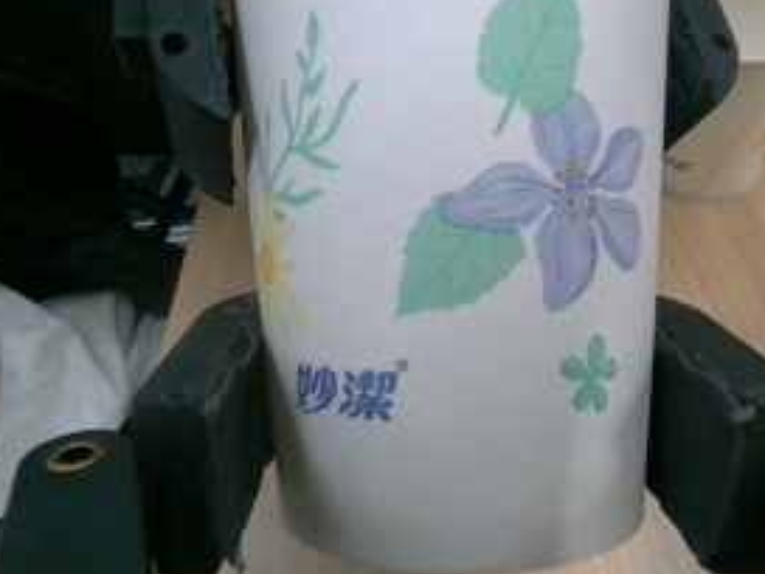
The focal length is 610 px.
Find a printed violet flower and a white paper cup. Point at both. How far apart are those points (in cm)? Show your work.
Printed violet flower: pixel (592, 220), depth ≈ 7.1 cm
White paper cup: pixel (457, 85), depth ≈ 6.6 cm
Difference across the image ≈ 2.1 cm
Depth difference = 7.1 − 6.6 = 0.5 cm
Straight-line distance = √(difference across the image² + depth difference²) = √(2.1² + 0.5²) = 2.2 cm
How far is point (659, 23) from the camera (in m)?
0.074
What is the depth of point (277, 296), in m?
0.080
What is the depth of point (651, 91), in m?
0.074
